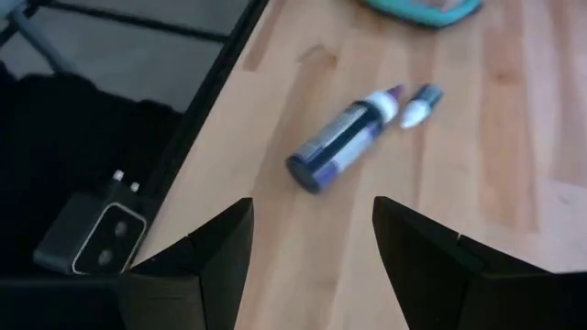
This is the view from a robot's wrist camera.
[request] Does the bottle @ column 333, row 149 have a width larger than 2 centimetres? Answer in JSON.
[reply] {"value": true}
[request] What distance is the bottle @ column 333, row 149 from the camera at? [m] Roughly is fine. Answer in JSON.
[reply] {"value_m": 0.21}
